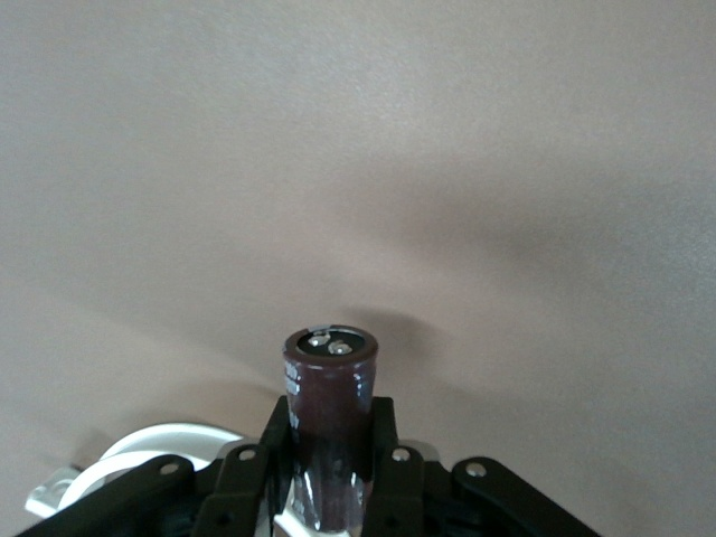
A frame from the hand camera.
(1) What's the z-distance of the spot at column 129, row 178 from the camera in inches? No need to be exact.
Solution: It's about 7 inches away.
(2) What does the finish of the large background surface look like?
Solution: It is a plain, pale greyish-beige surface with a slight sheen and soft shadows.
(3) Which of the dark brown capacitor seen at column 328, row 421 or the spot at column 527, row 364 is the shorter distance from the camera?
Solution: Going with the dark brown capacitor seen at column 328, row 421.
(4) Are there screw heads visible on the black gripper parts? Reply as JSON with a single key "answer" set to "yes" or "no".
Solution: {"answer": "yes"}
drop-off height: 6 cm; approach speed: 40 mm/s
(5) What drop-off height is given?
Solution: The drop-off height is 6 cm.
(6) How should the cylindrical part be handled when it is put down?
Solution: Lower it gently and keep it upright, opening the gripper only once it is steady so the top terminals don't get knocked.
